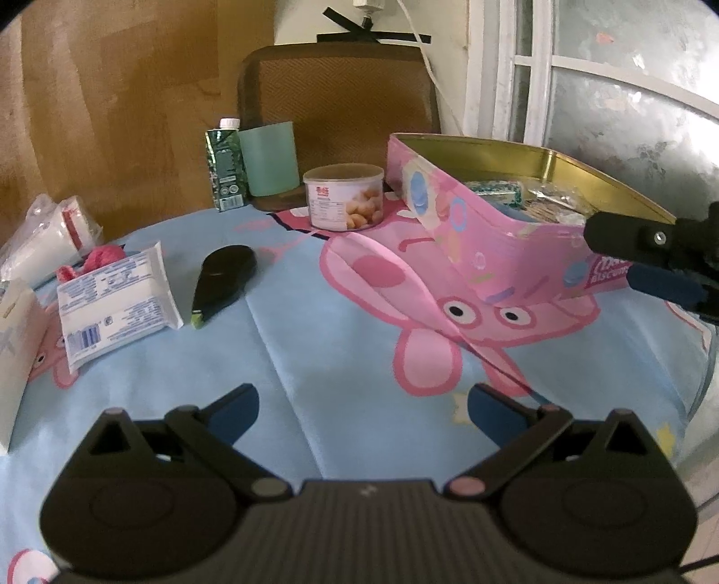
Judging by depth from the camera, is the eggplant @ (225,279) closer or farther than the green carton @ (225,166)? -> closer
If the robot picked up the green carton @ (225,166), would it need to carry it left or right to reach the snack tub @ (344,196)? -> right
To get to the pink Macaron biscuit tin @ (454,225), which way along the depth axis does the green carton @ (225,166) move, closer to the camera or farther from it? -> closer
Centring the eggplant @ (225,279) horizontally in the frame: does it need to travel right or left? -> right
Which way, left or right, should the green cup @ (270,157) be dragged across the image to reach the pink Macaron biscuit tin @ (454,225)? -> right
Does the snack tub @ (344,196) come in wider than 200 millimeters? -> no
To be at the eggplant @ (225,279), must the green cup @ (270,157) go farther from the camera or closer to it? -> closer
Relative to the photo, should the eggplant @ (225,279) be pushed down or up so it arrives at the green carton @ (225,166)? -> up
